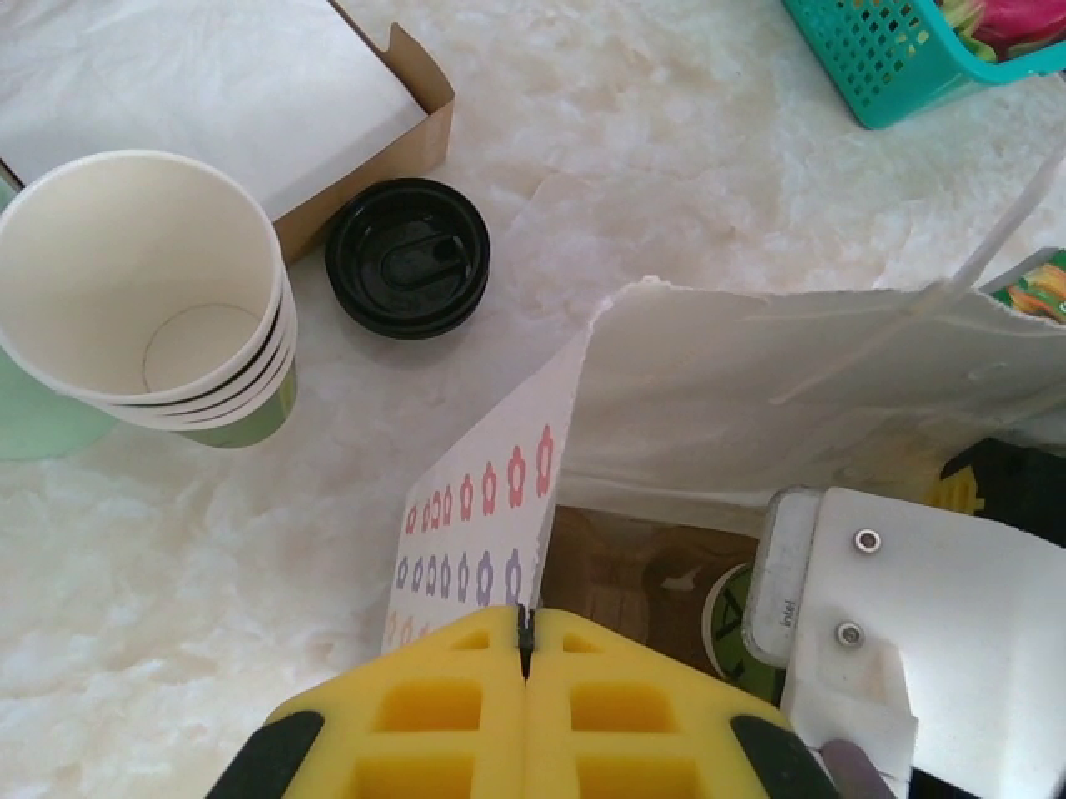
object width the loose black lid:
0.09 m.
camera-to-loose black lid distance:
0.37 m.
